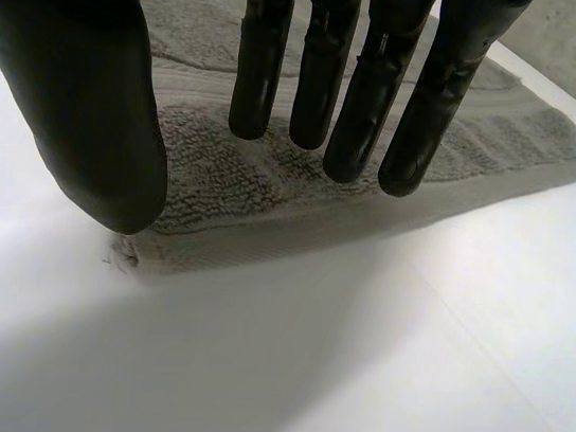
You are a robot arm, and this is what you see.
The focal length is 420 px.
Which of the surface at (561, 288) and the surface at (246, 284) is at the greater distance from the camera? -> the surface at (561, 288)
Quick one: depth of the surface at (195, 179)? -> 142 mm
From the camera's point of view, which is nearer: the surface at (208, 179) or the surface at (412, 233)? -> the surface at (208, 179)
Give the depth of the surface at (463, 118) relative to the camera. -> 282 mm
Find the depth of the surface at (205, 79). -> 183 mm
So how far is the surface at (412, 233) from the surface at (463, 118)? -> 145 mm
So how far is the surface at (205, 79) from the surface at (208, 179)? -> 61 mm
